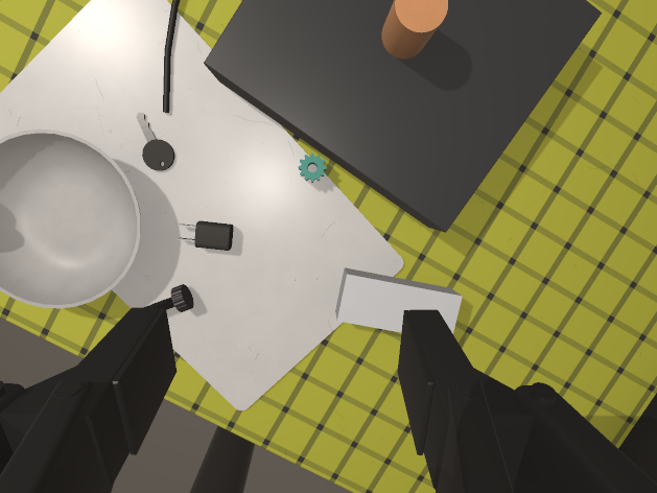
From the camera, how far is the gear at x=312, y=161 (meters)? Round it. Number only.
0.35

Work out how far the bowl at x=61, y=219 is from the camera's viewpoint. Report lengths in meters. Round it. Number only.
0.37

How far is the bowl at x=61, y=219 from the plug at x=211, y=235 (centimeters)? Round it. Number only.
14

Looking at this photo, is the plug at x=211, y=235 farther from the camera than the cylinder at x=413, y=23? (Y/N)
Y

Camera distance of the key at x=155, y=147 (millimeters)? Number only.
365

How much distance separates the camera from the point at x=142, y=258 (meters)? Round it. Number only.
0.38

